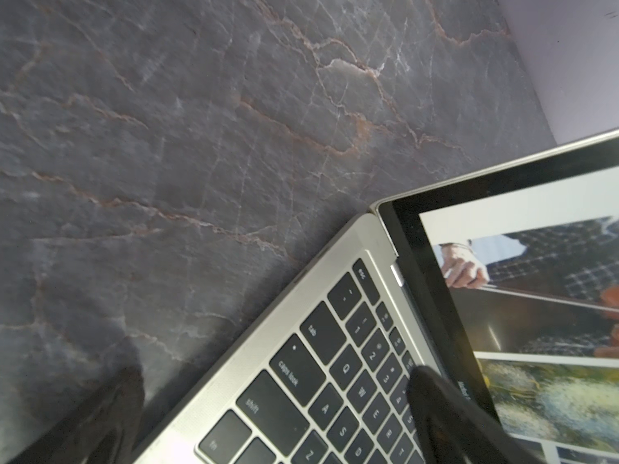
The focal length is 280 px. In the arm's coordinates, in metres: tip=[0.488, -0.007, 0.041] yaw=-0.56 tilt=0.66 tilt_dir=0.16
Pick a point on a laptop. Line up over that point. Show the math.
Laptop: at (458, 281)
Spot straight below the gripper: (248, 361)
Offset right in the picture ~ 0.105 m
Offset up in the picture ~ 0.022 m
Picture right, in the arm's axes = (cos(yaw), sin(yaw)) = (cos(-0.56), sin(-0.56)) = (0.847, -0.531)
Picture up, in the arm's axes = (-sin(yaw), cos(yaw)) = (0.531, 0.847)
Move = offset right * picture right + offset up * picture up = 0.105 * (0.847, -0.531) + 0.022 * (0.531, 0.847) = (0.101, -0.037) m
Goal = tip + move = (0.488, -0.007) + (0.101, -0.037) = (0.589, -0.044) m
Distance to move = sqrt(0.101**2 + (-0.037)**2) = 0.108 m
Already lined up (within 0.02 m)? 0.108 >= 0.02, so no
